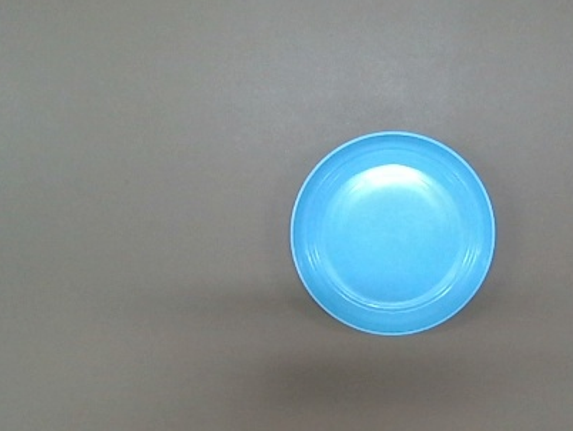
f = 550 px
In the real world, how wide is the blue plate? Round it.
Around 20 cm, I'd say.

